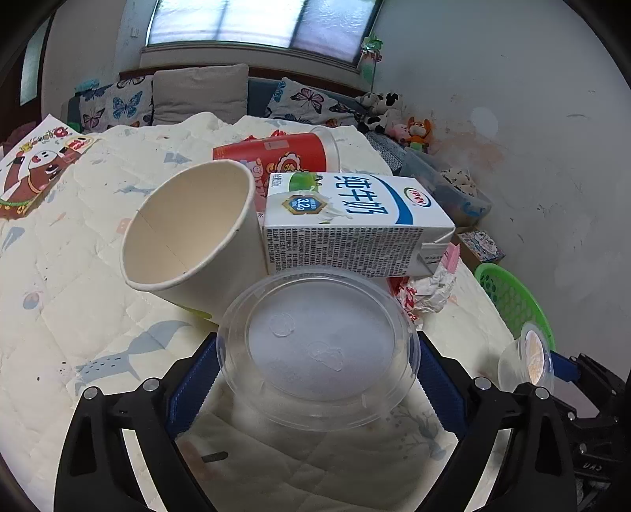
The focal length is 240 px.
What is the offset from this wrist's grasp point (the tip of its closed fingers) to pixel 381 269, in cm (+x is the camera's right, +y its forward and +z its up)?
(3.9, 0.7, 3.4)

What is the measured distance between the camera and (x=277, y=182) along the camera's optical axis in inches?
5.60

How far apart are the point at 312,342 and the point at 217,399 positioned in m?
0.07

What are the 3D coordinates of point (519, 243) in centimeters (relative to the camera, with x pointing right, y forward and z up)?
(88.4, 76.8, 10.6)

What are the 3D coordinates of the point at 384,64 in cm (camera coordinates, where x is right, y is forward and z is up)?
(55.1, 135.4, 160.6)

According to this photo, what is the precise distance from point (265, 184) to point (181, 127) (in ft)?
1.15

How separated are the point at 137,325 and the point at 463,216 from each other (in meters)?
1.08

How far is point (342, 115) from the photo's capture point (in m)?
1.34

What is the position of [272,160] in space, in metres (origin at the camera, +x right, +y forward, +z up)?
(-0.038, 0.201, 0.096)

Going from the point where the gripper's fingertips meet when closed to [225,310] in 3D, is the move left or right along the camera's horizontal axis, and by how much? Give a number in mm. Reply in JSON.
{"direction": "left", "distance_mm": 42}

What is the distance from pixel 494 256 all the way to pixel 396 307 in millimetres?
1015

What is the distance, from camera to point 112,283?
139mm

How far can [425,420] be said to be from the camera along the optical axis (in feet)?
0.44

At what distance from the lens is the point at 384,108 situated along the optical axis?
1.32 m

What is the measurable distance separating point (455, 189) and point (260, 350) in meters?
0.95

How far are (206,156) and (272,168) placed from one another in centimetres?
17.8

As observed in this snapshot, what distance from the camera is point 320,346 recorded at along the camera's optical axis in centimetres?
10.2

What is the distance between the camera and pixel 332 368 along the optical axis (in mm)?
97

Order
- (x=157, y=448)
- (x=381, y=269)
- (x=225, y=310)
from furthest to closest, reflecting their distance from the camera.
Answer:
1. (x=381, y=269)
2. (x=225, y=310)
3. (x=157, y=448)

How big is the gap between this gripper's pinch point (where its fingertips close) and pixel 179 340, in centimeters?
8.7

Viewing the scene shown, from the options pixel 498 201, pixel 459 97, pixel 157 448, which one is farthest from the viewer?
pixel 459 97

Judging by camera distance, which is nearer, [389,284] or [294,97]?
[389,284]

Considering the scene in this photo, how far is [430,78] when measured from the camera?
3.508ft

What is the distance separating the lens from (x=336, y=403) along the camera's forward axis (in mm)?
89

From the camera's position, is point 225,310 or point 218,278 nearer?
point 218,278

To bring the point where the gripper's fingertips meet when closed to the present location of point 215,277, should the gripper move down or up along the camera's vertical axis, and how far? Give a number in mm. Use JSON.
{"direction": "up", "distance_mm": 31}

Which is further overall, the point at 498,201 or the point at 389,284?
the point at 498,201
